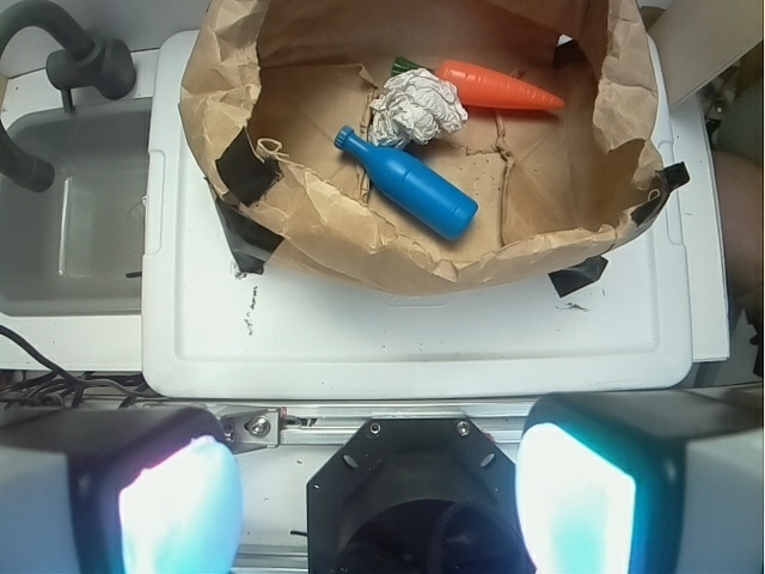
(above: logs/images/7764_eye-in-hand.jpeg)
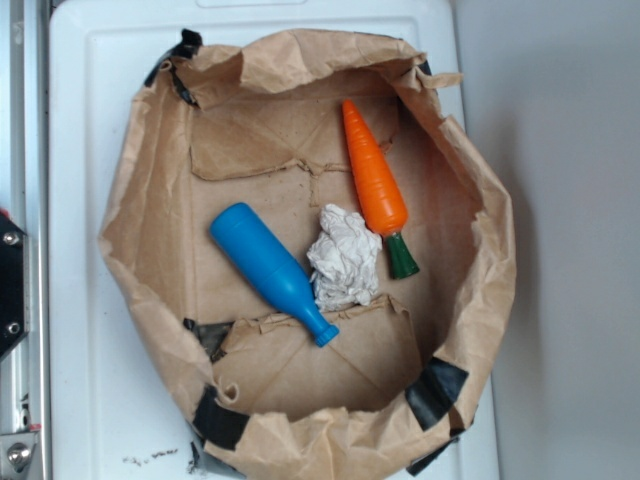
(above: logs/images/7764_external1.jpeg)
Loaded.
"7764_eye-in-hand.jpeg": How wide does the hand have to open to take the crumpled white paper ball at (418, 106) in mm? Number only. 64
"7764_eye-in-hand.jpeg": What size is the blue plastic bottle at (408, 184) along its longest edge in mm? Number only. 113
